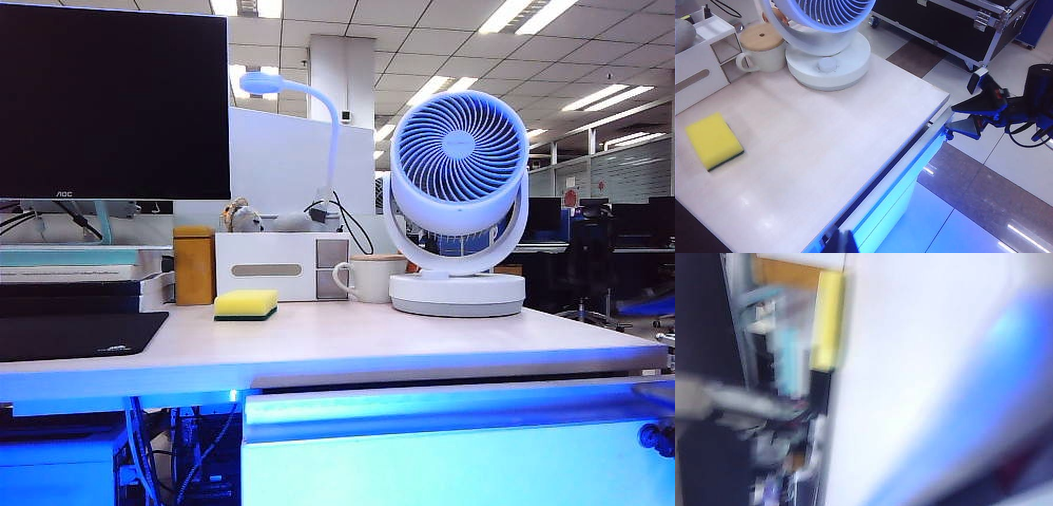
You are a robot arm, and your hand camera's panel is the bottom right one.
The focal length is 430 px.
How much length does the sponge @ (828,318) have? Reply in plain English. I make the sponge @ (828,318) about 4.6 inches.
